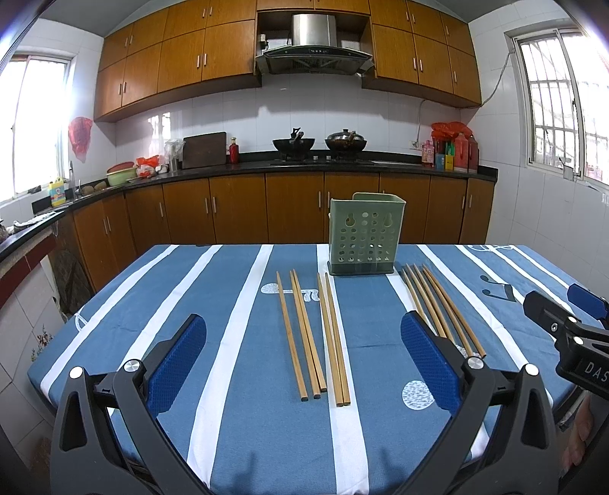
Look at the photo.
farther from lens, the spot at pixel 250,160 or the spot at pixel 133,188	The spot at pixel 250,160
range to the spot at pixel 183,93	5 feet
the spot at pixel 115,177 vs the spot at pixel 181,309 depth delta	4 feet
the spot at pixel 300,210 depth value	5 feet
